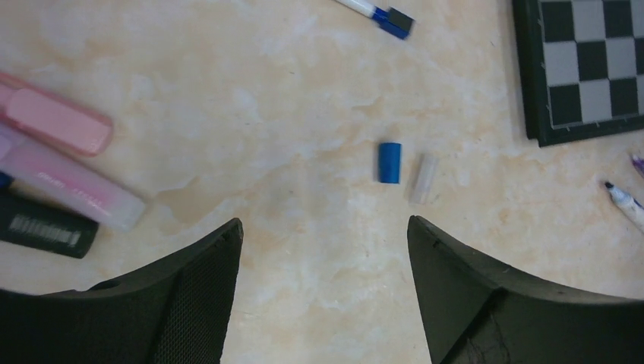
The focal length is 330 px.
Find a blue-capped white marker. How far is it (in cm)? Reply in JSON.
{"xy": [394, 22], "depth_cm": 24.5}
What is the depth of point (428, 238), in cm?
12.0
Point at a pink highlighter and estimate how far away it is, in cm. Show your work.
Position in the image: (59, 121)
Edges: (41, 139), (59, 96)
Apparent span = sqrt((59 - 41)^2 + (139 - 96)^2) = 47 px
Physical span: about 2.7 cm
Distance = focal length * physical span / apparent span = 330 * 2.7 / 47 = 19.0 cm
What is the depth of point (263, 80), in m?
0.232
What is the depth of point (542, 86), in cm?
27.5
